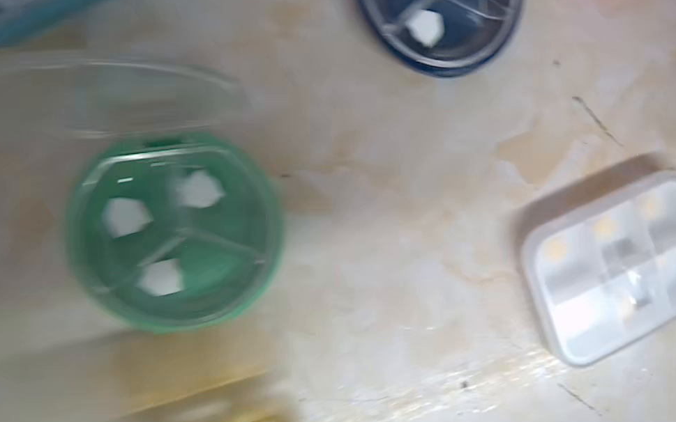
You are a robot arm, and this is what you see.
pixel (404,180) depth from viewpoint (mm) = 217
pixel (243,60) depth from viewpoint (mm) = 217
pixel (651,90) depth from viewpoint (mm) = 217
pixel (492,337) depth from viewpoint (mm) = 217
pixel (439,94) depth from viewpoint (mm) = 217
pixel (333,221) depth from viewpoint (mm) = 217
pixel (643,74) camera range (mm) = 217
